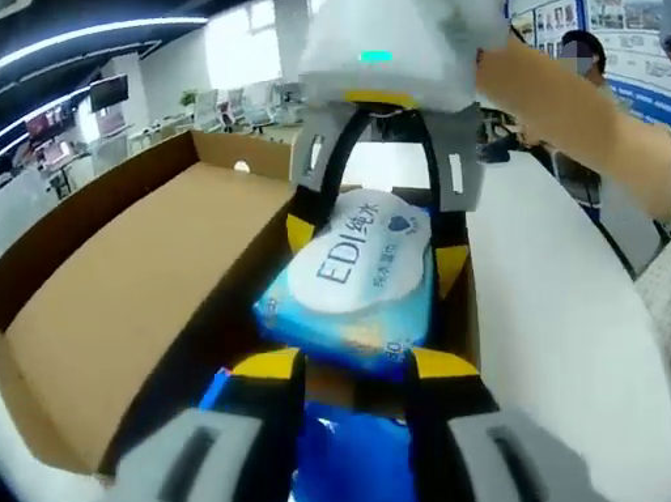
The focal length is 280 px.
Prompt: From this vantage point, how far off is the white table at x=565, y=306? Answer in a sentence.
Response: Seen from the camera, the white table at x=565, y=306 lies at a depth of 215 millimetres.

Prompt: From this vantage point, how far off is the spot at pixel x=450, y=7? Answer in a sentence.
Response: Seen from the camera, the spot at pixel x=450, y=7 lies at a depth of 61 millimetres.

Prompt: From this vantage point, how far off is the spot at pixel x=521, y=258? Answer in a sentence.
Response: Seen from the camera, the spot at pixel x=521, y=258 lies at a depth of 285 millimetres.

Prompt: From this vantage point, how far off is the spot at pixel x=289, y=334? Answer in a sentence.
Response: Seen from the camera, the spot at pixel x=289, y=334 lies at a depth of 136 millimetres.

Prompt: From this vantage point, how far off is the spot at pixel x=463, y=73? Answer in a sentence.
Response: Seen from the camera, the spot at pixel x=463, y=73 lies at a depth of 74 millimetres.

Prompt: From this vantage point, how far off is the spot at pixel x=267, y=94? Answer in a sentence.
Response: Seen from the camera, the spot at pixel x=267, y=94 lies at a depth of 3471 millimetres.

